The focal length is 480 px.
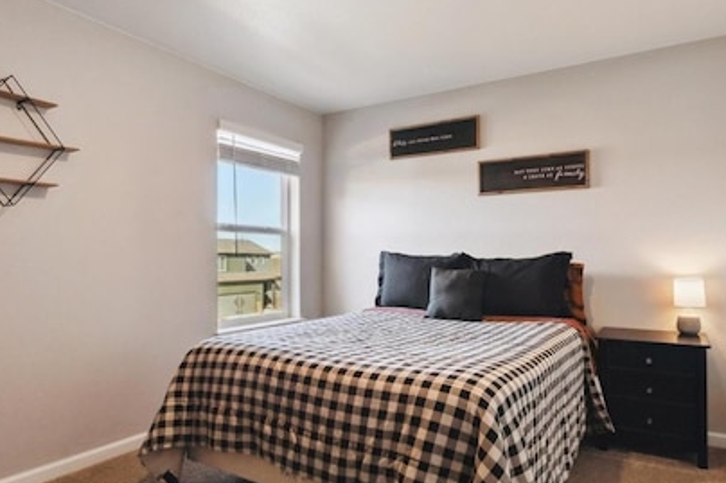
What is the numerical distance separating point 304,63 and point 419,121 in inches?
41.9

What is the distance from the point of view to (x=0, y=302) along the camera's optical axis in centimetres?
223

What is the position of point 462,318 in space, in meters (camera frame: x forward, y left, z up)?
(2.86, -0.60, -0.48)

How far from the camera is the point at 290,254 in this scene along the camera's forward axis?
13.3 feet

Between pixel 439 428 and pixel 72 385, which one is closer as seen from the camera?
pixel 439 428

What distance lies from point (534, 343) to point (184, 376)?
5.11 ft

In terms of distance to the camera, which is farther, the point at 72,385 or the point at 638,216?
the point at 638,216

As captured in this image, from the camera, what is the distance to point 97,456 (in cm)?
253

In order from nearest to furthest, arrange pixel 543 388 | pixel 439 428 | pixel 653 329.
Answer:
pixel 439 428 < pixel 543 388 < pixel 653 329

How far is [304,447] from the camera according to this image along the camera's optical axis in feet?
5.52

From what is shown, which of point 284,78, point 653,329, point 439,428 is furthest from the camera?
point 284,78

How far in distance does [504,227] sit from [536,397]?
1934 millimetres

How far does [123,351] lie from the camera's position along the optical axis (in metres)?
2.72

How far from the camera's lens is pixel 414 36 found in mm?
2851

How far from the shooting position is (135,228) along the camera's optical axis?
2.83 m

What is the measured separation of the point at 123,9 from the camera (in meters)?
2.58

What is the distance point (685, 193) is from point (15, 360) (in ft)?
12.3

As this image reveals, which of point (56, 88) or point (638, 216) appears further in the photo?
point (638, 216)

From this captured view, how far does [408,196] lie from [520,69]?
120 centimetres

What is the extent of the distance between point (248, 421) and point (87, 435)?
4.09 ft

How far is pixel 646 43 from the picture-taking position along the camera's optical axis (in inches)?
116

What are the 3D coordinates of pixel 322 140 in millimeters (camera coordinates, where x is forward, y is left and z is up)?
(4351, 358, 879)

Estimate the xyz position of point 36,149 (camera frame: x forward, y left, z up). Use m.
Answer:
(2.42, 1.61, 0.44)
